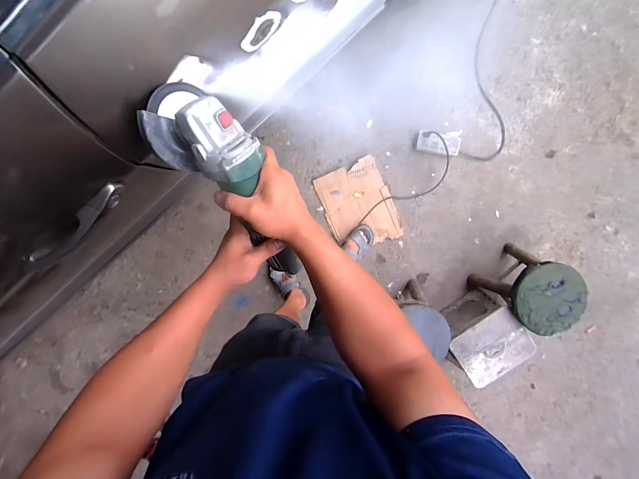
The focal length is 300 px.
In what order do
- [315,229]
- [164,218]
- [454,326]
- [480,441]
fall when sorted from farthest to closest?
[454,326] > [164,218] > [315,229] > [480,441]

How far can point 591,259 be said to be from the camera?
4.670ft

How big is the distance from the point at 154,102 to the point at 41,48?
96 millimetres

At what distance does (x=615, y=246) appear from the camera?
143.3cm

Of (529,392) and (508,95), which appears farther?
(529,392)

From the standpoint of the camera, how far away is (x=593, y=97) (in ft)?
4.369

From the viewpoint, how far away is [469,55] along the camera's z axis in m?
1.264

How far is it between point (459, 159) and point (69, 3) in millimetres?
1350

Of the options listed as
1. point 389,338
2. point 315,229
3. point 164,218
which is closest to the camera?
point 389,338

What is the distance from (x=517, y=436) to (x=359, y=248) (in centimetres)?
125.7

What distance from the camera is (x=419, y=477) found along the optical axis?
232 millimetres

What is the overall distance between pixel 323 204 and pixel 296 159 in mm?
217

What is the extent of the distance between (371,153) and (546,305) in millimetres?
871

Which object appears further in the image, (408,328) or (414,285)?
(414,285)

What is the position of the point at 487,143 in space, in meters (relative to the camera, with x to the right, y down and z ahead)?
(0.724, -0.415, 1.304)

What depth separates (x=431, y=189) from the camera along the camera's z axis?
129.3cm

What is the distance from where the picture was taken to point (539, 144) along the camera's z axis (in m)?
1.323

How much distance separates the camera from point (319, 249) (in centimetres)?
36.9

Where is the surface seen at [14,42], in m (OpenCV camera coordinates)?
(-0.263, -0.170, 0.259)

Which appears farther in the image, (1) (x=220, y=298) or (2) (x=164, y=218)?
(2) (x=164, y=218)

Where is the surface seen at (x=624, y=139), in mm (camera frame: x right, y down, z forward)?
(1370, -450, 1362)

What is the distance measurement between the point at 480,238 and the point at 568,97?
722 mm

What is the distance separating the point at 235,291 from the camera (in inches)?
51.88
